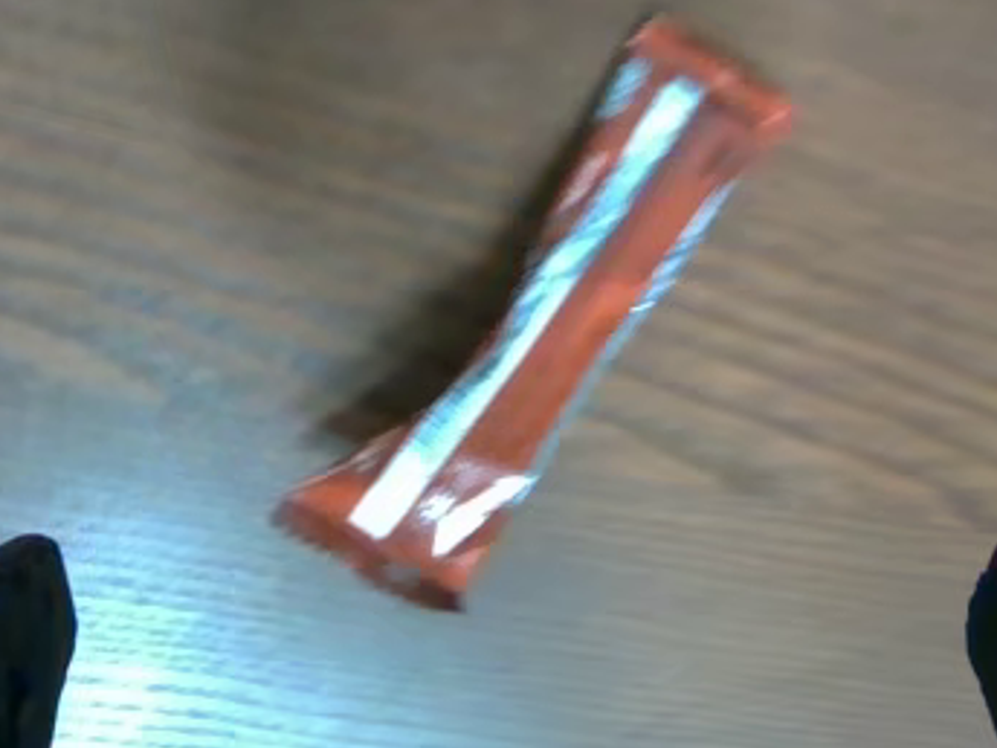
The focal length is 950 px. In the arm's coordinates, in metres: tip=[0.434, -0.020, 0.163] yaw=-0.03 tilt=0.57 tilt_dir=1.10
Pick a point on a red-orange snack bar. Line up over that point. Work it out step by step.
Red-orange snack bar: pixel (407, 505)
Spot straight below the gripper: (352, 408)
Gap right in the picture ≈ 0.010 m
Gap up in the picture ≈ -0.020 m
Picture right, in the arm's axes = (cos(yaw), sin(yaw)) = (cos(-0.03), sin(-0.03)) = (1.000, -0.030)
Picture up, in the arm's axes = (-sin(yaw), cos(yaw)) = (0.030, 1.000)
Move = gap right × picture right + gap up × picture up = 0.010 × (1.000, -0.030) + (-0.020) × (0.030, 1.000) = (0.009, -0.020) m
Goal = tip + move = (0.434, -0.020) + (0.009, -0.020) = (0.443, -0.040) m
Length of the move = √(0.009² + (-0.020)²) = 0.022 m
Already lined up (within 0.02 m)? 0.022 ≥ 0.02, so no
